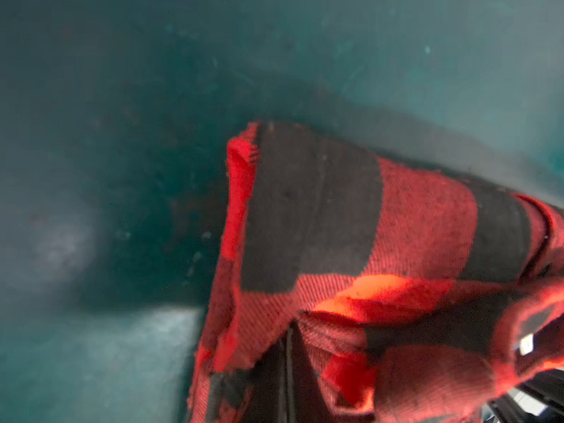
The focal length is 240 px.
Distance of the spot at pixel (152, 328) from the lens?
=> Around 0.083 m.
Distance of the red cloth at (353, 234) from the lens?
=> Around 0.075 m.
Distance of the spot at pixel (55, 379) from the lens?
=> Around 0.079 m.
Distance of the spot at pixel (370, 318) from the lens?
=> Around 0.102 m.
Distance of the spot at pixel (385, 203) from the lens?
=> Around 0.079 m.
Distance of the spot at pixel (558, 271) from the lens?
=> Around 0.125 m.
